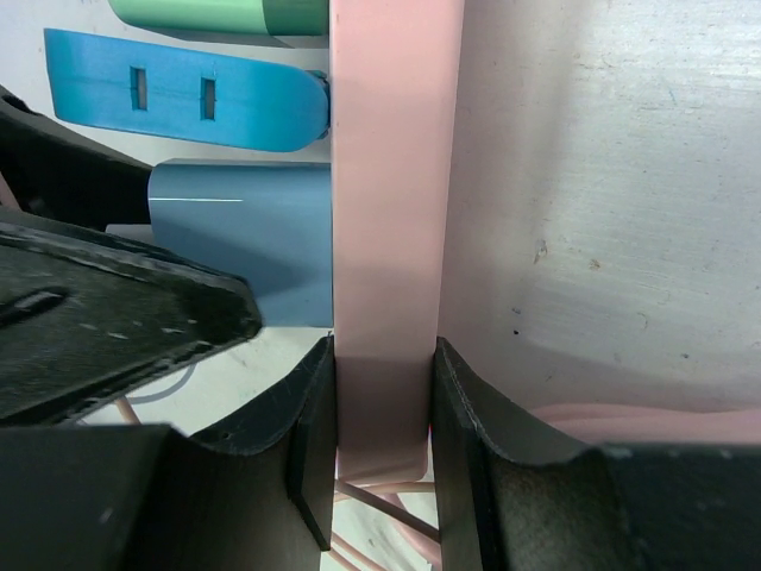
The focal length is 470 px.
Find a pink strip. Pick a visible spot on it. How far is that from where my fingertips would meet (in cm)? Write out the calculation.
Where the fingertips would meet: at (385, 349), depth ≈ 14.9 cm
Pink strip: at (395, 50), depth ≈ 9.7 cm
Ahead = object depth - fingertip depth = 9.7 - 14.9 = -5.2 cm
Right of the fingertips ≈ 0.3 cm
Down from the fingertips ≈ -6.8 cm
Distance = √(ahead² + right² + down²) = √((-5.2)² + 0.3² + (-6.8)²) = 8.6 cm
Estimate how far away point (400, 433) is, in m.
0.131
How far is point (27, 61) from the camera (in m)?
0.316
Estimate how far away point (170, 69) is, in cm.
9.3
